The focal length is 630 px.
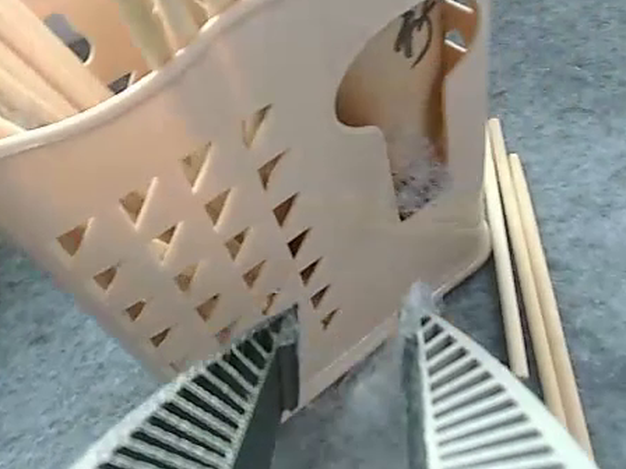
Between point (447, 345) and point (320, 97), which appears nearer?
point (447, 345)

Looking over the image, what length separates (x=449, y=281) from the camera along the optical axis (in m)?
0.250

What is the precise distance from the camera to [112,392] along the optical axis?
26.2 cm

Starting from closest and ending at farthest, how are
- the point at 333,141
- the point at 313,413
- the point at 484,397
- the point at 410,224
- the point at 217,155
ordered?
the point at 484,397 < the point at 217,155 < the point at 333,141 < the point at 410,224 < the point at 313,413

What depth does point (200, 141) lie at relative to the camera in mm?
141

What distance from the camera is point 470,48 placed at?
0.174m

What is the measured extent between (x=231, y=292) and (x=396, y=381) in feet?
0.286

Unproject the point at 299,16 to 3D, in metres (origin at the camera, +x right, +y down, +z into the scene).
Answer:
(-0.003, -0.047, 0.135)

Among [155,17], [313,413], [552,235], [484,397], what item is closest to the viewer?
[484,397]

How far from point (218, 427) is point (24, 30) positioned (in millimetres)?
109

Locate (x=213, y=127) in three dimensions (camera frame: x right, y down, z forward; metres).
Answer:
(-0.022, -0.024, 0.140)

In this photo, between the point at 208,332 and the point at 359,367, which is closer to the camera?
the point at 208,332

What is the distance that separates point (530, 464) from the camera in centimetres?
8.7

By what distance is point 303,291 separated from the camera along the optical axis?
0.655 feet

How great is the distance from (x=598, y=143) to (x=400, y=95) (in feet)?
0.482

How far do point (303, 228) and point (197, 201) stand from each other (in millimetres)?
40

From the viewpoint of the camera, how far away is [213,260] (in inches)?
6.55

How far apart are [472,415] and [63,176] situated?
89mm

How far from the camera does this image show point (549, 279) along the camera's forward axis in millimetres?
245

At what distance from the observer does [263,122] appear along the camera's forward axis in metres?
0.148

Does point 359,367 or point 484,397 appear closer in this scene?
point 484,397

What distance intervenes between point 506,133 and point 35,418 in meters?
0.243

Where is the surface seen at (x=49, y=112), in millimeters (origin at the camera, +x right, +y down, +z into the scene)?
(-61, -28, 147)
